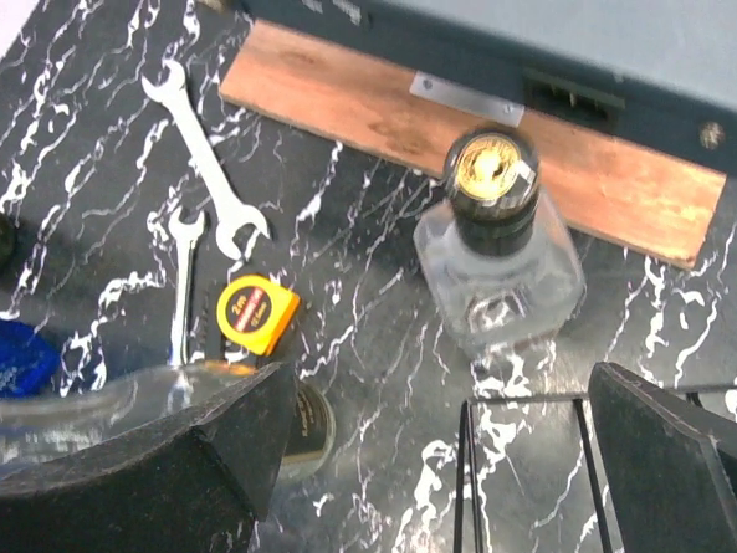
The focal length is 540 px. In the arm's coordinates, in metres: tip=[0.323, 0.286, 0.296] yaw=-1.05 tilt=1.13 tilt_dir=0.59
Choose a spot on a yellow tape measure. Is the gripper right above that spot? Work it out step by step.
Yellow tape measure: pixel (259, 303)
Where the gripper would land: (484, 413)
Error right in the image ≈ -0.178 m
Error up in the image ≈ 0.088 m
Image right, in the arm's axes = (cos(yaw), sin(yaw)) = (cos(-1.05), sin(-1.05)) = (0.498, -0.867)
Image up, in the arm's axes = (-sin(yaw), cos(yaw)) = (0.867, 0.498)
Move = error right · image right + error up · image up = -0.178 · (0.498, -0.867) + 0.088 · (0.867, 0.498) = (-0.012, 0.198) m
Goal = tip + move = (0.323, 0.286) + (-0.012, 0.198) = (0.311, 0.484) m
Distance to move = √((-0.012)² + 0.198²) = 0.198 m
Lined up (within 0.02 m)? 0.198 ≥ 0.02, so no
